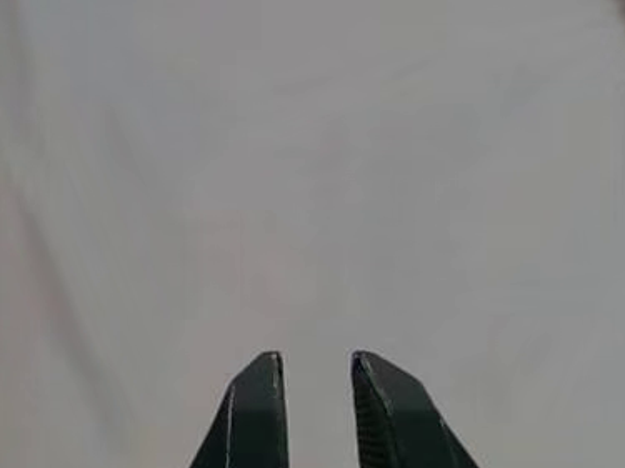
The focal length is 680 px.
A straight line from the surface at x=520, y=39 to the surface at x=515, y=338 would be 17 inches long.
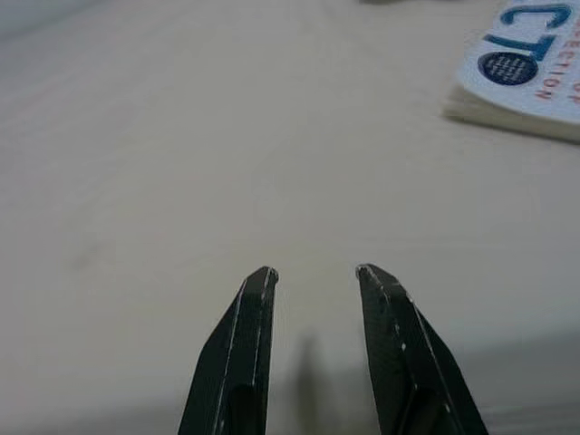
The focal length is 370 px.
A straight line from the surface at x=301, y=381 to the surface at x=326, y=66 would be 11 inches long.
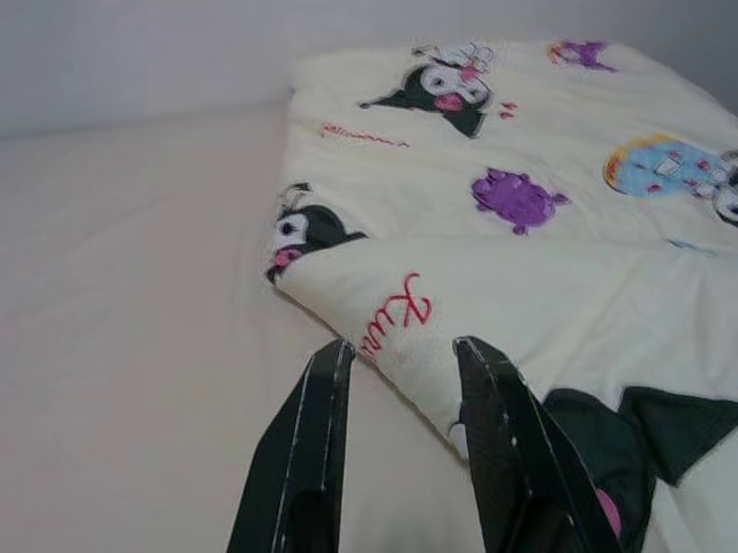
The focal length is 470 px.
A straight line from the surface at x=197, y=17 to the surface at x=121, y=97 would be 9 inches long.
